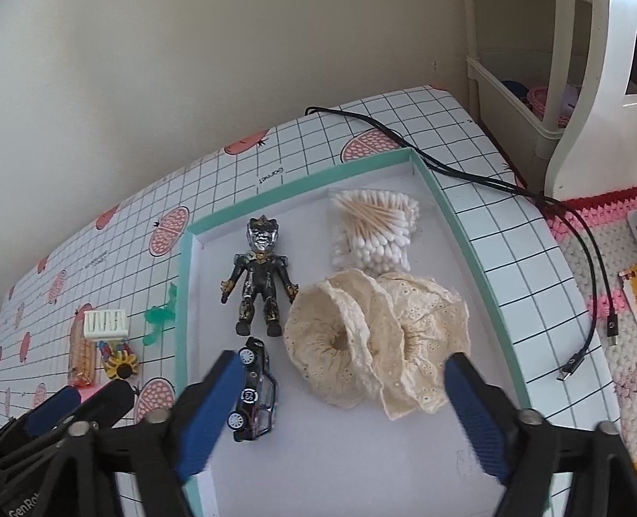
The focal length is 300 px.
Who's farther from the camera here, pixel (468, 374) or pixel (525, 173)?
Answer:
Pixel (525, 173)
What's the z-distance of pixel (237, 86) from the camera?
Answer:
15.4 inches
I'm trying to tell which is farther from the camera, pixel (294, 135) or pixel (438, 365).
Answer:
Pixel (294, 135)
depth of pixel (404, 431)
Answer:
6.4 inches
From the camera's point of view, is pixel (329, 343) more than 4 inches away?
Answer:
Yes
